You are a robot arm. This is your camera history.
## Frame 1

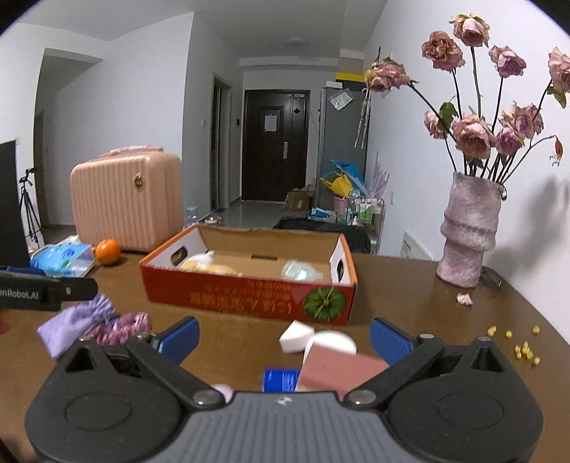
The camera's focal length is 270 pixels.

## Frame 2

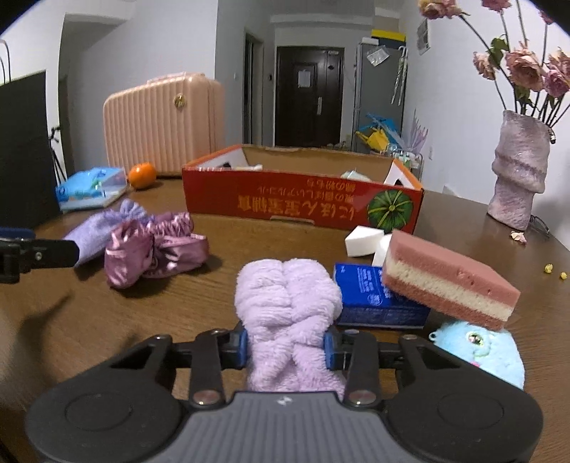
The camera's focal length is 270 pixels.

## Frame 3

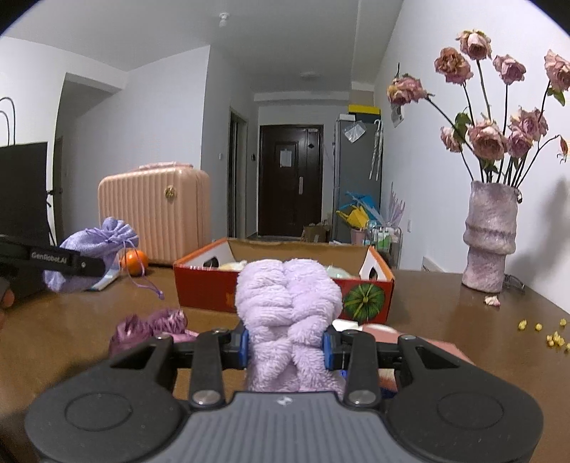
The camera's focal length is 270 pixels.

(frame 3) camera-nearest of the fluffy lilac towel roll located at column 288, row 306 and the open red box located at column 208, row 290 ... the fluffy lilac towel roll
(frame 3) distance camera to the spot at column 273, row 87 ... 13 ft
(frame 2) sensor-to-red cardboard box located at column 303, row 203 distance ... 1 ft
